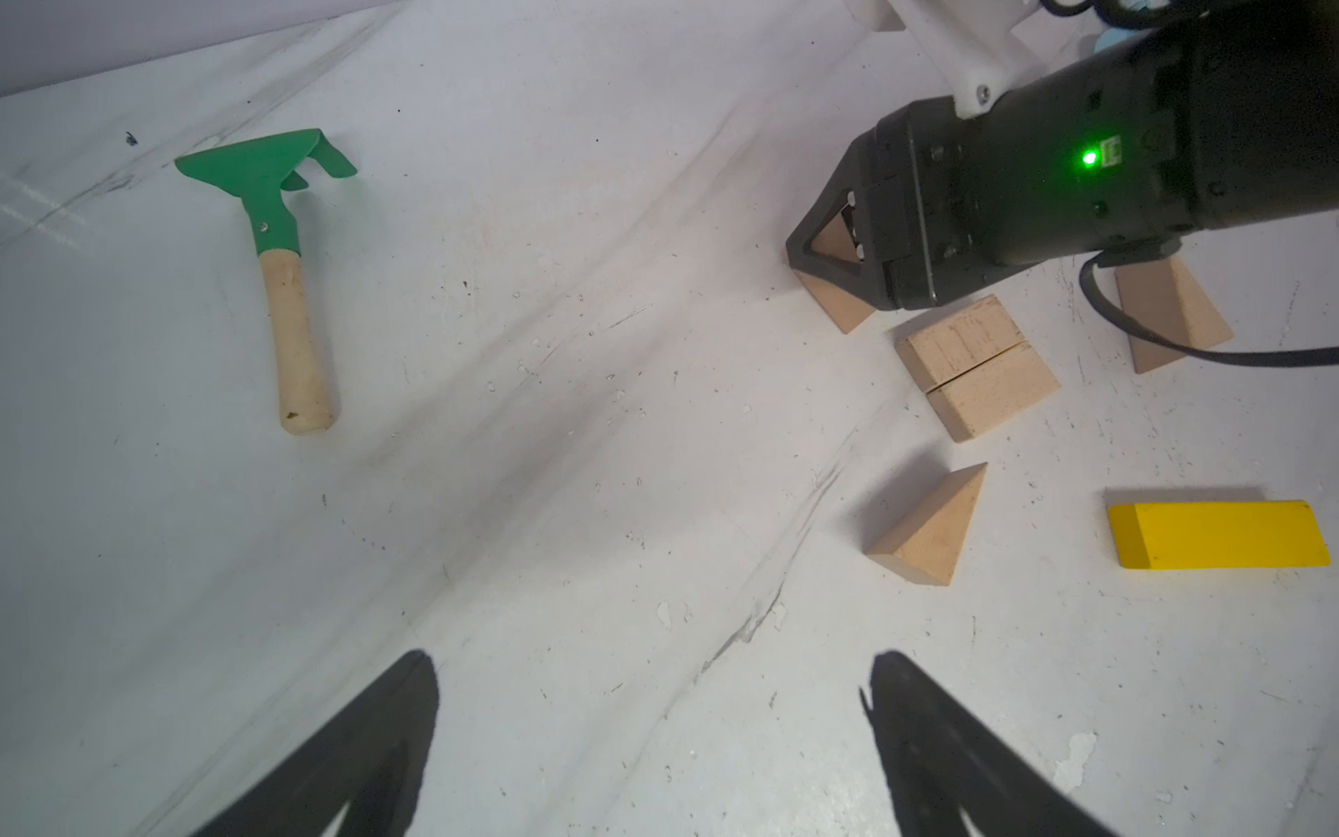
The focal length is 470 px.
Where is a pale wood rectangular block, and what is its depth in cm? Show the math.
Pixel: (950, 347)
Edge pixels: (908, 369), (1009, 316)
Apparent size = √((1009 − 908)² + (369 − 316)²) = 114 px
True size ≈ 6.2 cm
Depth = focal length × true size ÷ apparent size = 470 × 6.2 ÷ 114 = 25.6 cm
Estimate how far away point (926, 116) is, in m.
0.18
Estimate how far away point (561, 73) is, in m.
0.31
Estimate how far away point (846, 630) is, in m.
0.23
